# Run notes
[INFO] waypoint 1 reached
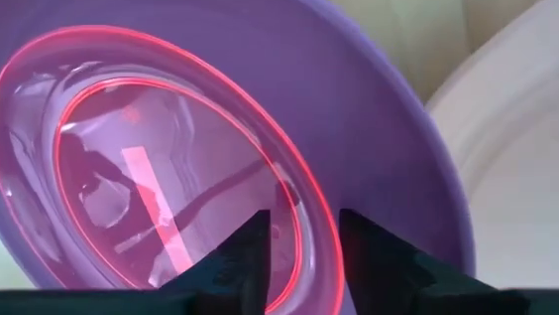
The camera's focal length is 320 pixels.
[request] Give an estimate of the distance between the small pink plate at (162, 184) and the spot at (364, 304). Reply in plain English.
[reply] 3.4 inches
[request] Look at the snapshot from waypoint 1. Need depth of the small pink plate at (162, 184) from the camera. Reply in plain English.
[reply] 5.1 inches, roughly.
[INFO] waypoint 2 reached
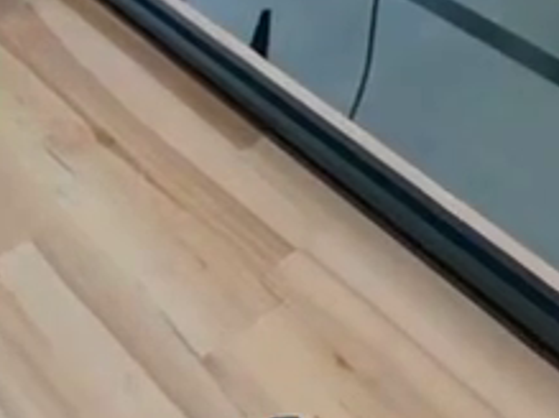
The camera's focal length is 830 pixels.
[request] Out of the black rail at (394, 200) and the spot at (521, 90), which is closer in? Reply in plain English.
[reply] Closer: the black rail at (394, 200)
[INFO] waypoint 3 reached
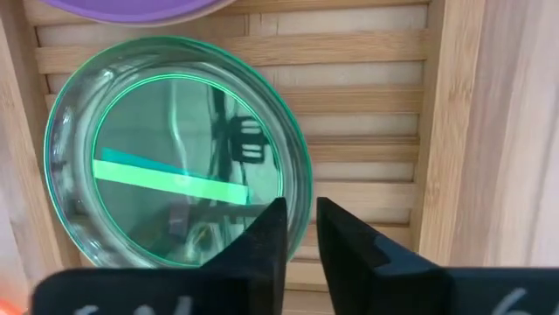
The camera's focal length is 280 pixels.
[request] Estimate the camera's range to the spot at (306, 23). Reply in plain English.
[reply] The depth is 5.8 inches.
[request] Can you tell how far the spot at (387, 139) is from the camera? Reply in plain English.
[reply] Roughly 6.2 inches from the viewpoint.
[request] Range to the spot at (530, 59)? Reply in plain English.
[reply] Estimated at 5.6 inches.
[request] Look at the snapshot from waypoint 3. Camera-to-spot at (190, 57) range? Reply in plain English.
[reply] The camera is 5.9 inches from the spot at (190, 57).
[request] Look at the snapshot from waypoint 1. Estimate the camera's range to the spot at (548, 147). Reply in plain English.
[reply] Close to 4.4 inches.
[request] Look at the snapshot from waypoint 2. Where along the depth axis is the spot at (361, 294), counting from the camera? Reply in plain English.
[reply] Maybe 15.2 inches.
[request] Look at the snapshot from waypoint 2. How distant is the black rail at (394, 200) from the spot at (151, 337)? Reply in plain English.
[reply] About 5.2 inches apart.
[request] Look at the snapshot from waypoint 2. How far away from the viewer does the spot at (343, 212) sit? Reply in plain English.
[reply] About 16.6 inches from the camera.
